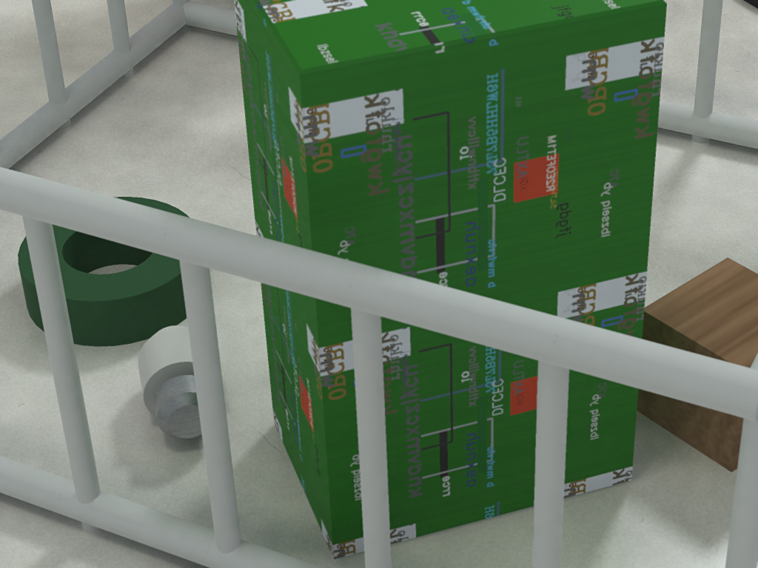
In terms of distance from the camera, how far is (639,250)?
45.2 centimetres

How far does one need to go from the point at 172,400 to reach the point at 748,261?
0.696ft

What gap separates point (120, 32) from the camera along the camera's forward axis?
0.700 meters

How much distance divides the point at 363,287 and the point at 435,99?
0.166 feet

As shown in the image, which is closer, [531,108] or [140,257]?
[531,108]

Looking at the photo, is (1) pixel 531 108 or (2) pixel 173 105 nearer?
(1) pixel 531 108

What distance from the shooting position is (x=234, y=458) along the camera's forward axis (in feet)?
1.701

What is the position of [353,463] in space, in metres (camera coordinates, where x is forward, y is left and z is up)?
(0.463, 0.007, -0.049)

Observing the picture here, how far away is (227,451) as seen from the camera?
45.0 cm

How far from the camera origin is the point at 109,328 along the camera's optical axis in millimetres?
561

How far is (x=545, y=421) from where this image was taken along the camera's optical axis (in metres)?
0.386

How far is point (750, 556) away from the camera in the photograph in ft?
1.250

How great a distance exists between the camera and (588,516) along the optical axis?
49.3 centimetres

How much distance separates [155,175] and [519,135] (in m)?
0.261

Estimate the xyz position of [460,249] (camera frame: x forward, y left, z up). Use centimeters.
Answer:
(43.2, -2.1, 0.9)

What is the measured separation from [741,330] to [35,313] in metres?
0.235

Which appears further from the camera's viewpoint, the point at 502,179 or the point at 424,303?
the point at 502,179
